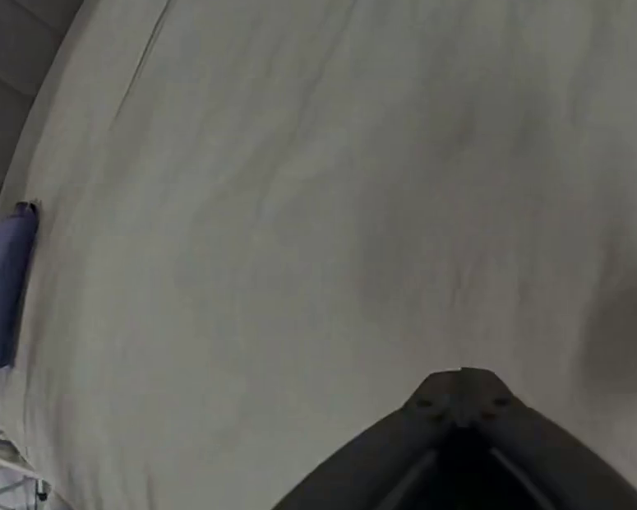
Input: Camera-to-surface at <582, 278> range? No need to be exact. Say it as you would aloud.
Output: five inches
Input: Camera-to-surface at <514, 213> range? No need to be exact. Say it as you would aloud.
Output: six inches
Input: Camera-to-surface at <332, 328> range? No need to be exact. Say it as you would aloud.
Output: eight inches
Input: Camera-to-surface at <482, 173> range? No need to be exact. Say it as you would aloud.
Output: seven inches
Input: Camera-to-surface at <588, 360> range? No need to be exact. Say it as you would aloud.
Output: five inches
